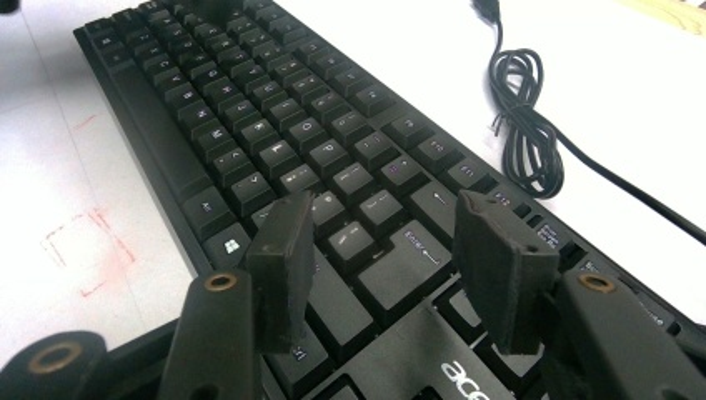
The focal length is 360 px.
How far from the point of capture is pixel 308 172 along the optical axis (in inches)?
6.31

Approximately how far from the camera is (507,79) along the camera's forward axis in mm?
223

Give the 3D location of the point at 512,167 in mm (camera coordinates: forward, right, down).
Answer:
(183, 81, -16)

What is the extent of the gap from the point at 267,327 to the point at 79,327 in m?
0.116

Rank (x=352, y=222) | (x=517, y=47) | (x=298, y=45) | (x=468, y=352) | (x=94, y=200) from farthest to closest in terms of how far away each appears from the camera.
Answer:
1. (x=517, y=47)
2. (x=298, y=45)
3. (x=94, y=200)
4. (x=352, y=222)
5. (x=468, y=352)

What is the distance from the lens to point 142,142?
0.183 m

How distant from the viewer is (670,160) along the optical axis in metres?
0.194

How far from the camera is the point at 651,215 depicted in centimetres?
17.1

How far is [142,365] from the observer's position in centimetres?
6.1

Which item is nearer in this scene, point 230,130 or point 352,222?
point 352,222

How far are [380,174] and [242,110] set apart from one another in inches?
3.20

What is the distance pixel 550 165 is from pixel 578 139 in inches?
2.35

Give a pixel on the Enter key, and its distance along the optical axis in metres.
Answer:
(400, 257), 0.135 metres

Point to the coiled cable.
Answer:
[525,125]

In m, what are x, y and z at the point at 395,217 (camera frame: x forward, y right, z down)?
(0.146, 0.017, 0.007)

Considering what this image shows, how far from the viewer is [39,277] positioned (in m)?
0.156

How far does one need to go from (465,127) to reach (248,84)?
0.124 m

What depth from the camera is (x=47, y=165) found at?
0.194 meters

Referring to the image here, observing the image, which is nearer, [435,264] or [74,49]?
[435,264]
